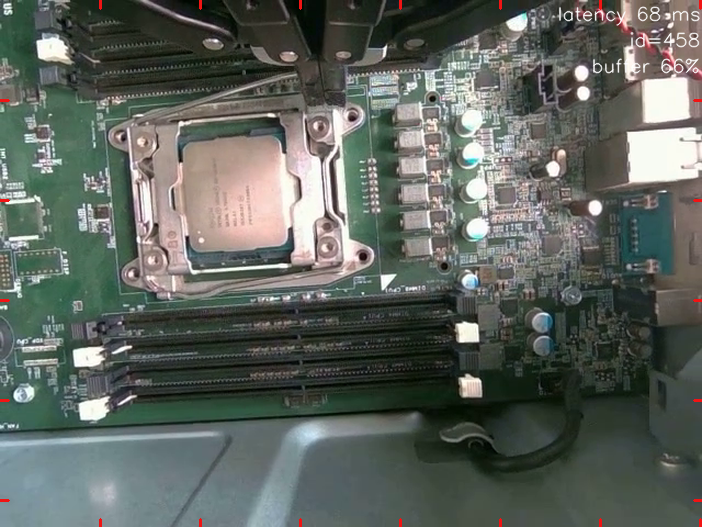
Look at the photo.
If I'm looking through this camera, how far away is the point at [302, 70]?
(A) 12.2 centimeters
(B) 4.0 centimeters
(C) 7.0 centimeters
A

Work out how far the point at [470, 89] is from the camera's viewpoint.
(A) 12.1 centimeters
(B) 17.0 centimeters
B

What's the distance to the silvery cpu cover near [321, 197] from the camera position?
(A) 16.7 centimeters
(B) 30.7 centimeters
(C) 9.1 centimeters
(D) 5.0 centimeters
A

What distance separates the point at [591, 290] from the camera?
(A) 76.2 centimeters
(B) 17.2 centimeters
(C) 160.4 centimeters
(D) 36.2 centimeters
B

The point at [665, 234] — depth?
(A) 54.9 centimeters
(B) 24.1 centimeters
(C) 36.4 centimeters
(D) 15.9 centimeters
D

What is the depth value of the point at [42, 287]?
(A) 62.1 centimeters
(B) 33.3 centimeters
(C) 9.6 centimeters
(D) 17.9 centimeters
D

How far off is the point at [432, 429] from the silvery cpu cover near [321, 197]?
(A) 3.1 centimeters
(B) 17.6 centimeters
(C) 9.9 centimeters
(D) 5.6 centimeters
C

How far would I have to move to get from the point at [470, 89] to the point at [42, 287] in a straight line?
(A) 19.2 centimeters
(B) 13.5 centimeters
A

